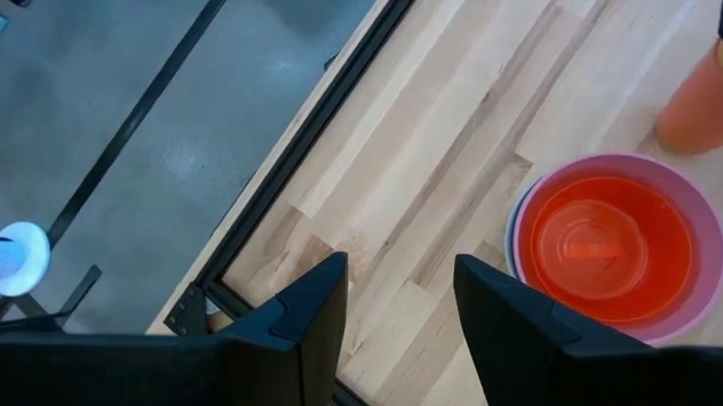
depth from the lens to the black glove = not in view
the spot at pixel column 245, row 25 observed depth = 57.6 inches
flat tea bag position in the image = not in this picture
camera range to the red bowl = 13.3 inches
